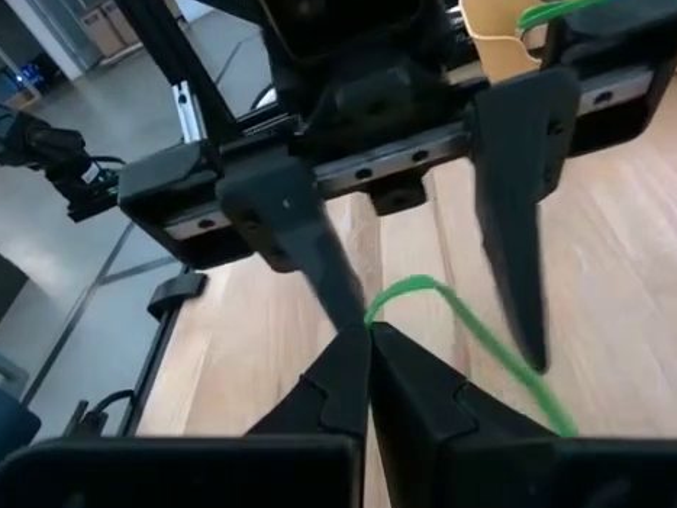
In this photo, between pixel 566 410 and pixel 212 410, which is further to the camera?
pixel 212 410

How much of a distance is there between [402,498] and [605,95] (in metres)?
0.139

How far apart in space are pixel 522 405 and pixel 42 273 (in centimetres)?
304.7

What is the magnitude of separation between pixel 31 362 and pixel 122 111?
7.869 feet

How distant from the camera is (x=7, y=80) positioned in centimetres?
448.1

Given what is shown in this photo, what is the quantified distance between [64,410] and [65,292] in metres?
0.895

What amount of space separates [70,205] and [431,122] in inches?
24.70

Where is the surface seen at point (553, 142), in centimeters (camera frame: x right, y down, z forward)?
(6.6, -3.4, 14.8)

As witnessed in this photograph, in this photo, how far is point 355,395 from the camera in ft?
0.229

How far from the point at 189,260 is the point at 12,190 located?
4.880 m

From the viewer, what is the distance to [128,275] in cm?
221.2

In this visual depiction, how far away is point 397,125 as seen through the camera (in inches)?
6.12

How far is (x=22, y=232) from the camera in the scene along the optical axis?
3300 millimetres

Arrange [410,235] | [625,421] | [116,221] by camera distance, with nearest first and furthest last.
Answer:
1. [625,421]
2. [410,235]
3. [116,221]

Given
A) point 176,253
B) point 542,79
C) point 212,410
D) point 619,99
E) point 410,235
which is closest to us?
point 542,79

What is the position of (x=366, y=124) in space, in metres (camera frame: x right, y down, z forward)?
(0.009, -0.042, 0.153)

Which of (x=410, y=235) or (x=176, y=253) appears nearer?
(x=176, y=253)

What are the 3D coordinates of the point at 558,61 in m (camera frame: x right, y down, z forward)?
(0.066, -0.058, 0.145)

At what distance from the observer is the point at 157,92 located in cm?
374.0

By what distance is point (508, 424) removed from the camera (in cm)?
6.2

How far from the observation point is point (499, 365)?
0.245 m

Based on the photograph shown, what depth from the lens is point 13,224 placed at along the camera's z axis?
3.502 m
